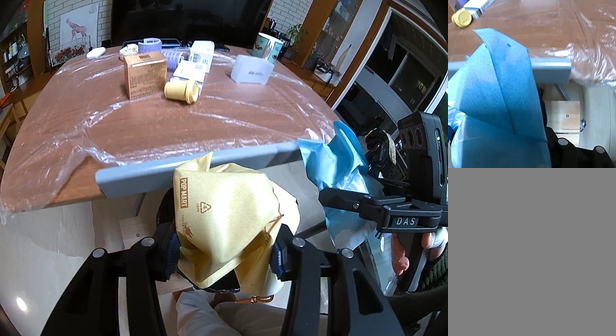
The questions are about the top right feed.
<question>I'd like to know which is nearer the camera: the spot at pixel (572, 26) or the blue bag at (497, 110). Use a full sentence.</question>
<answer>Depth-wise, of the spot at pixel (572, 26) and the blue bag at (497, 110), the nearer is the blue bag at (497, 110).</answer>
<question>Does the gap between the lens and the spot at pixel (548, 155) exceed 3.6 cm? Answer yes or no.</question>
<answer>yes</answer>
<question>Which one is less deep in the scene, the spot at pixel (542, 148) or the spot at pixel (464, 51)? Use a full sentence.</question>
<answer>Checking the spot at pixel (542, 148) against the spot at pixel (464, 51), the one with less depth is the spot at pixel (542, 148).</answer>
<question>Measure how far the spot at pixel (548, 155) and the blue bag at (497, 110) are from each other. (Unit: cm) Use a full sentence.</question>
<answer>The distance of the spot at pixel (548, 155) from the blue bag at (497, 110) is about 3.7 cm.</answer>
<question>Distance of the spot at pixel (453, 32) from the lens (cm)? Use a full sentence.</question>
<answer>The range from the camera to the spot at pixel (453, 32) is 23.4 cm.</answer>
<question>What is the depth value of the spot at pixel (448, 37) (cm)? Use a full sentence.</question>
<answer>The range from the camera to the spot at pixel (448, 37) is 23.0 cm.</answer>
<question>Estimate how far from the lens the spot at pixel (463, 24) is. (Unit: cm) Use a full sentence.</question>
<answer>In this image, the depth of the spot at pixel (463, 24) is roughly 22.3 cm.</answer>
